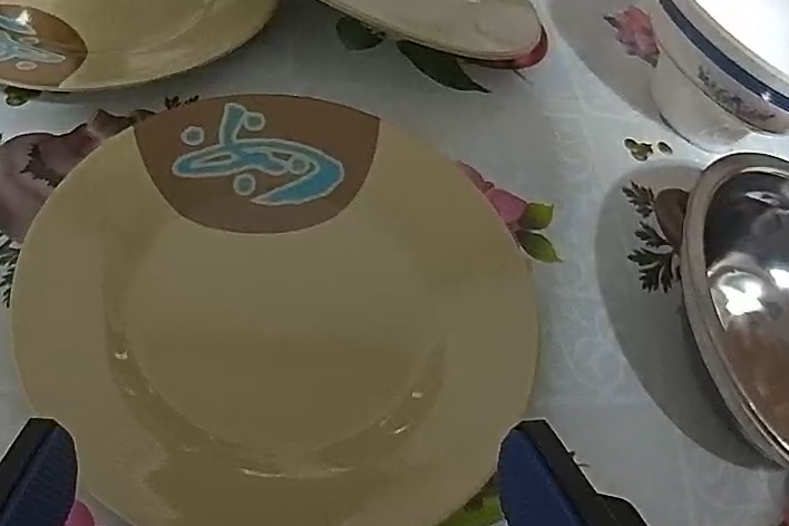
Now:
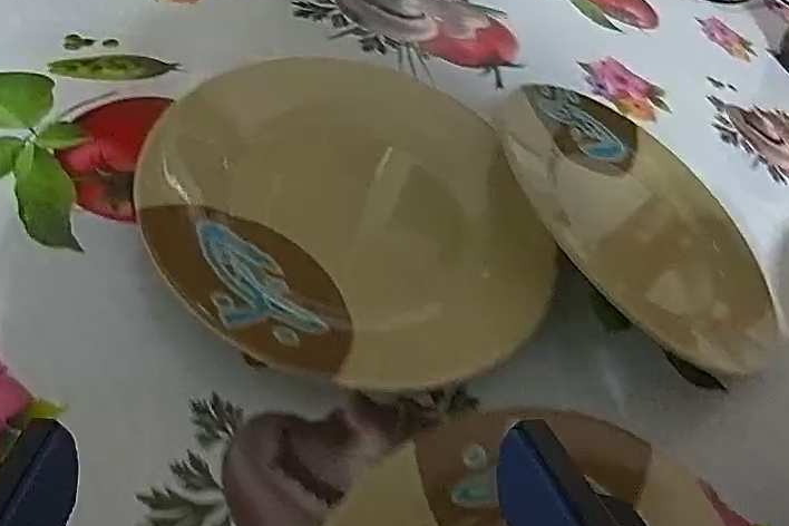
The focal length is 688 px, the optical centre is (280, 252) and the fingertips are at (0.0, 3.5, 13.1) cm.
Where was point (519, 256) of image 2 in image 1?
out of view
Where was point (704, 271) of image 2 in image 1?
out of view
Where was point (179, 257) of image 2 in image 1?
out of view
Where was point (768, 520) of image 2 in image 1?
[551, 201]
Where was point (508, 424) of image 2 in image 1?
[229, 107]
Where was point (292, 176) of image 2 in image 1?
out of view
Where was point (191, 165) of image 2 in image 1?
out of view
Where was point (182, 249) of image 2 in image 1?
out of view
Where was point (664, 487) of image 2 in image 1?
[406, 161]
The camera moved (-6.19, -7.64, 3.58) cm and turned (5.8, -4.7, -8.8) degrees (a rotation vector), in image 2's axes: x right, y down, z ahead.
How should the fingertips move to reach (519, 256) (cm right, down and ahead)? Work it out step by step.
Same point in image 1: out of view, so can't triangulate
Estimated depth ≈ 23.0 cm
Right of the camera ≈ 8.3 cm
Down from the camera ≈ 0.1 cm
From the fingertips = (right, down, depth) - fingertips = (8.3, 0.1, 23.0) - (0.0, 3.5, 13.1) = (8.3, -3.4, 9.9) cm
Between the fingers? no
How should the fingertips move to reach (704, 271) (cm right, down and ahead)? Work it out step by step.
Same point in image 1: out of view, so can't triangulate
Estimated depth ≈ 25.2 cm
Right of the camera ≈ 18.0 cm
Down from the camera ≈ 0.8 cm
From the fingertips = (right, down, depth) - fingertips = (18.0, 0.8, 25.2) - (0.0, 3.5, 13.1) = (18.0, -2.7, 12.1) cm
Between the fingers? no
